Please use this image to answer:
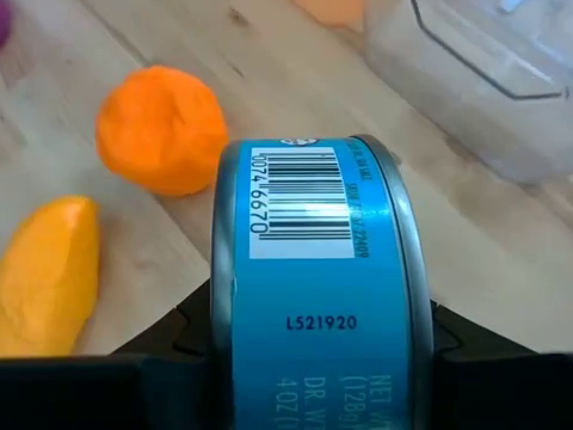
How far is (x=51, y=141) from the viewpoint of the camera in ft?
0.875

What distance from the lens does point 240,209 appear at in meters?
0.066

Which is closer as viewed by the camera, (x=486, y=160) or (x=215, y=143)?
(x=215, y=143)

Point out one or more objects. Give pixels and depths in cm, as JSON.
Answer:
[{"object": "blue-labelled can", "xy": [321, 287], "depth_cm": 6.0}]

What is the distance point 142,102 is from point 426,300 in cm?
18.9

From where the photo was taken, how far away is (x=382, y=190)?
0.232 feet

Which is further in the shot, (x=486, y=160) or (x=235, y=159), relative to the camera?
(x=486, y=160)

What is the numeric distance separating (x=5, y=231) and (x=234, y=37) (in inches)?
8.23

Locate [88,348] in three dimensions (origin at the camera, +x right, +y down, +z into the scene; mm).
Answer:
(-123, 83, 234)

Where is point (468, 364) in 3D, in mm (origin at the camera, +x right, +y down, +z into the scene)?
(25, 20, 54)

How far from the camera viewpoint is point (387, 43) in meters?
0.261

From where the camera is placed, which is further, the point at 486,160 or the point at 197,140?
the point at 486,160

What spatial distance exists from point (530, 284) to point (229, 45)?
0.241 meters

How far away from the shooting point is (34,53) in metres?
0.284

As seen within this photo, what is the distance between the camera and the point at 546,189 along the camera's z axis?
0.765 ft

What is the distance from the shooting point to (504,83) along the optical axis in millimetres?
169

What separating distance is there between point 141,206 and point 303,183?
0.206 m

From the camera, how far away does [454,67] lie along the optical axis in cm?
18.8
